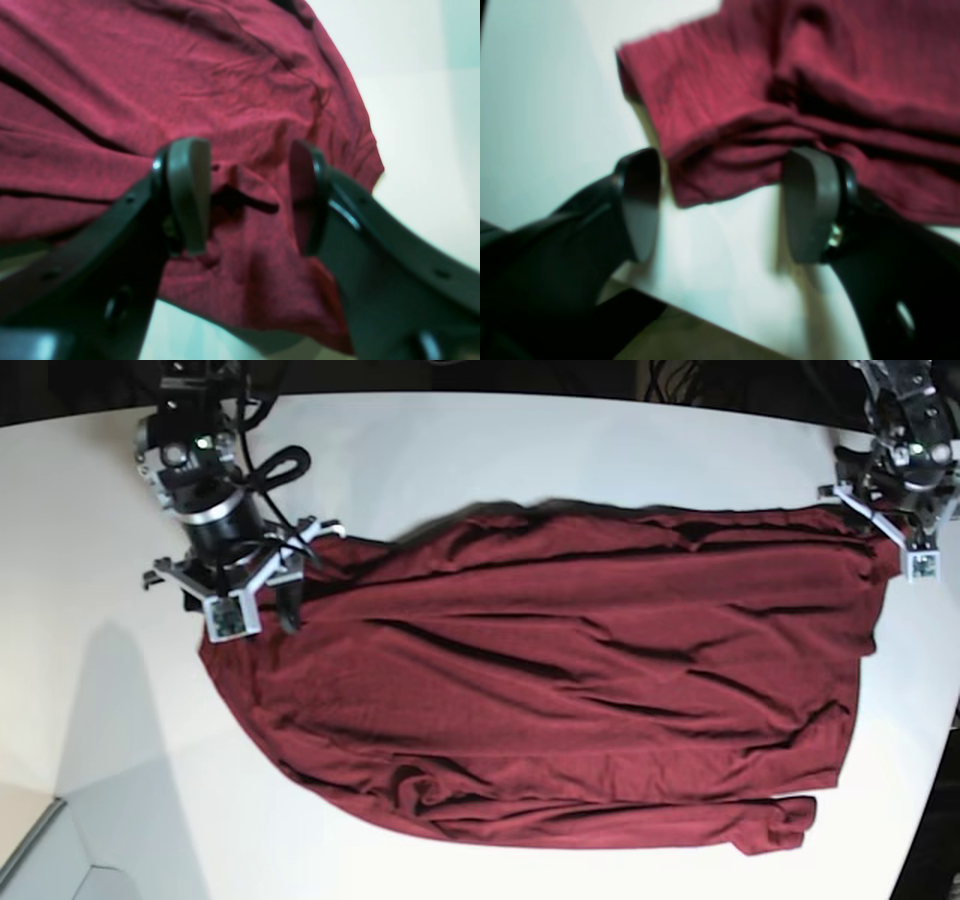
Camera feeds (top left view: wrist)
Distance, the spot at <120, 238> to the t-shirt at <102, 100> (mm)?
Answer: 171
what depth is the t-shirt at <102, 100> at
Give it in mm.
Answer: 206
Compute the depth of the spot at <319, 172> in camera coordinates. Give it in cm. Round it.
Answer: 9
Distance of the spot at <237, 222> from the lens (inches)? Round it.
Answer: 7
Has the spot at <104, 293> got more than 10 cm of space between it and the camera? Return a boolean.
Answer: False
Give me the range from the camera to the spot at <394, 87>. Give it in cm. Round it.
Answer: 24
